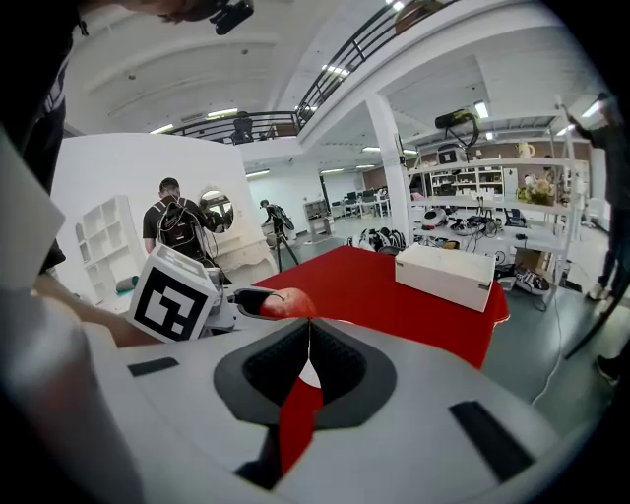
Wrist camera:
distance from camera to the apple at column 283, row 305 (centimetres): 18.7
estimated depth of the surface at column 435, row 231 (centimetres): 164.4
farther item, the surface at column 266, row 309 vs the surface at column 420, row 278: surface at column 420, row 278
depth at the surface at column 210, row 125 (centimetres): 269.1
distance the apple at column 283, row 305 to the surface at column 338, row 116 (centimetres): 315.0
